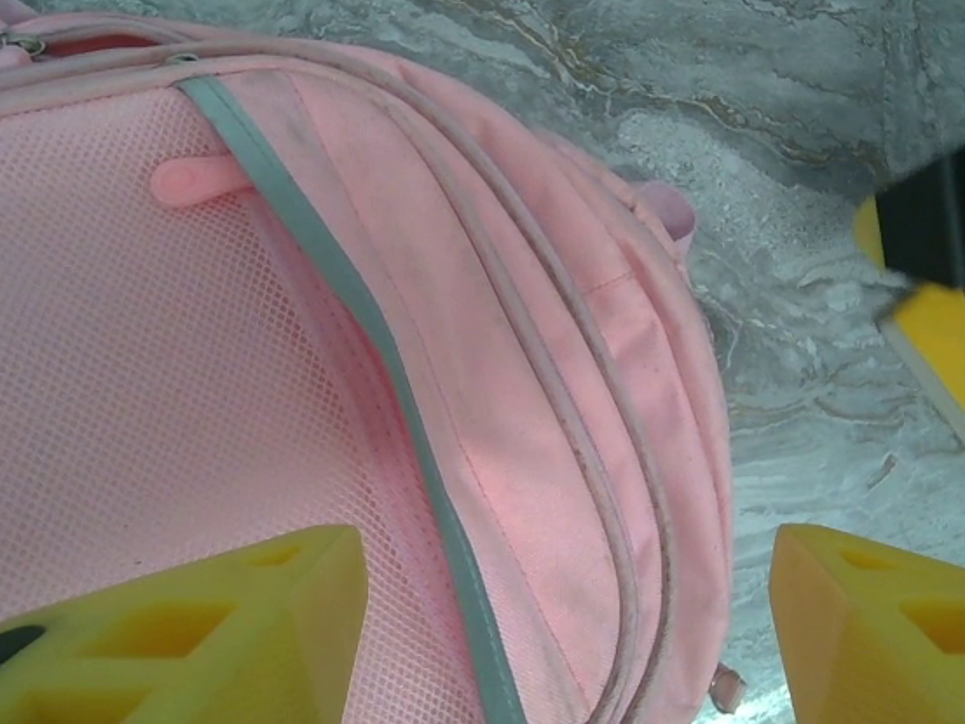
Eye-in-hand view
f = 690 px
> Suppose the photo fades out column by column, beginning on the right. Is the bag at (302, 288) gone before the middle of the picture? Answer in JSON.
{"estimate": "no"}
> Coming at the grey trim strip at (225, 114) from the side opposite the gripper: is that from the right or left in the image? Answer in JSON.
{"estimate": "left"}
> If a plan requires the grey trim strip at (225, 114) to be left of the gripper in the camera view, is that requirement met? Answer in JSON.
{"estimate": "yes"}
